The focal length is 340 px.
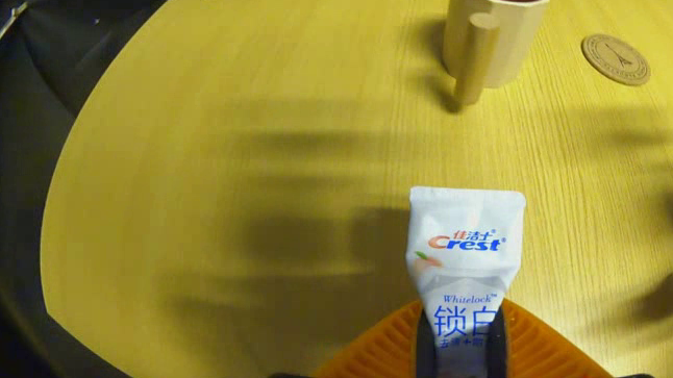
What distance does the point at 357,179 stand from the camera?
0.860 ft

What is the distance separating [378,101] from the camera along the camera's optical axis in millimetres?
288

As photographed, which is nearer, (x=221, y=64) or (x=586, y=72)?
(x=586, y=72)

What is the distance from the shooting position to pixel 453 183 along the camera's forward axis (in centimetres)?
24.5

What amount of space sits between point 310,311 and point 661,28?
0.619 m

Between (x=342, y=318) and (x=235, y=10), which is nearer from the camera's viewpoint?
(x=342, y=318)

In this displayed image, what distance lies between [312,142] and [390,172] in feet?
0.243

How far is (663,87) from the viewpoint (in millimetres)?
231

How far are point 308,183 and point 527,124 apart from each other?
198 millimetres

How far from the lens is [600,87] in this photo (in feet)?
0.819

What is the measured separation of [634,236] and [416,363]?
0.754 ft

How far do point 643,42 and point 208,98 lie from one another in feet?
1.815

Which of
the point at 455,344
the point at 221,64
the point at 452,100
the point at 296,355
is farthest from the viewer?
the point at 221,64

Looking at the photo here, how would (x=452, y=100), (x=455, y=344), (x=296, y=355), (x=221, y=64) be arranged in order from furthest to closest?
(x=221, y=64)
(x=452, y=100)
(x=296, y=355)
(x=455, y=344)

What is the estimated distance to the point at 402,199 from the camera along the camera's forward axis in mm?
248

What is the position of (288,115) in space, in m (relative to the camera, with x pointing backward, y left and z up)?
(-0.299, 0.047, 0.074)

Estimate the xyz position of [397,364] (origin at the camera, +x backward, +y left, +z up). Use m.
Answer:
(-0.096, -0.014, -0.066)

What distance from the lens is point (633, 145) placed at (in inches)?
8.63

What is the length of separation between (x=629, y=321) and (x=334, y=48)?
39.6cm

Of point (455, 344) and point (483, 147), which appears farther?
point (483, 147)

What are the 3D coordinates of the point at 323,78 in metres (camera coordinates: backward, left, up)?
(-0.310, 0.018, 0.118)

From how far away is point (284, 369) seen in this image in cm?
21.7

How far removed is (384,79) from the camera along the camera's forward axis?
0.297m
